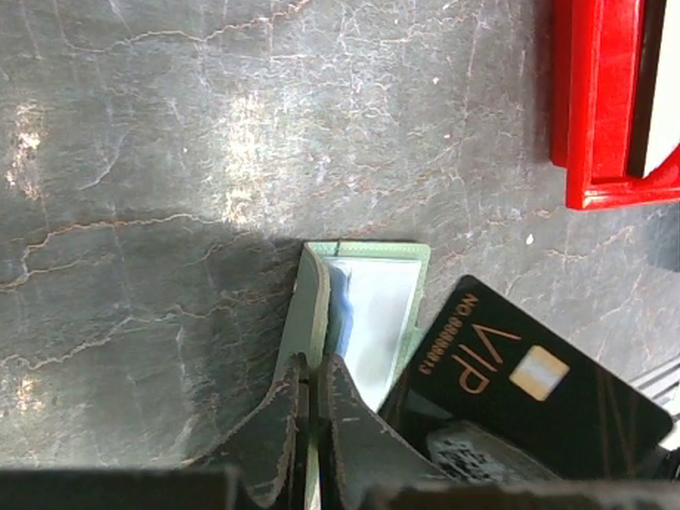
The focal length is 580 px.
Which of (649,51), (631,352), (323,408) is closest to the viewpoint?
(323,408)

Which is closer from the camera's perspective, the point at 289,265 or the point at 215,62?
the point at 215,62

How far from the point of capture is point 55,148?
0.476ft

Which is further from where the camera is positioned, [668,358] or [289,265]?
[668,358]

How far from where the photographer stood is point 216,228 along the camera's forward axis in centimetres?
18.6

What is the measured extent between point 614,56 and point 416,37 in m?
0.10

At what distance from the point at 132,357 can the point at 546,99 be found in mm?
243

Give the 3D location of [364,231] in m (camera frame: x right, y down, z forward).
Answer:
(0.010, -0.009, 0.236)

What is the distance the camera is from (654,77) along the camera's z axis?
0.26m

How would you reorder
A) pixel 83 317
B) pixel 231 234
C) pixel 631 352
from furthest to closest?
1. pixel 631 352
2. pixel 231 234
3. pixel 83 317

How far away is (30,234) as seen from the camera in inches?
5.75

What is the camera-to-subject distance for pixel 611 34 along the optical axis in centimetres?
25.5

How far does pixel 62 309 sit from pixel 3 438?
4.0 cm

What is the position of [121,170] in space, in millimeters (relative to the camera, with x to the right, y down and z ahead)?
(-60, -23, 159)

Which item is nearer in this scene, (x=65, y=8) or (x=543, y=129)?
(x=65, y=8)

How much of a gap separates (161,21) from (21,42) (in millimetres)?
37

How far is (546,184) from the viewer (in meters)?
0.34

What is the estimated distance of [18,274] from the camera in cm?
14.6

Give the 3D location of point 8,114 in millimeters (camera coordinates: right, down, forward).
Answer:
(-78, -33, 136)

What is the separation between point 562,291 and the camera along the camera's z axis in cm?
39.7

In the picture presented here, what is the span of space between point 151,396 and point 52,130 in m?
0.09

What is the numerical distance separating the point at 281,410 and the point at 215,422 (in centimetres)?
11.7

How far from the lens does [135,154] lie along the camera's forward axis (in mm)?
160
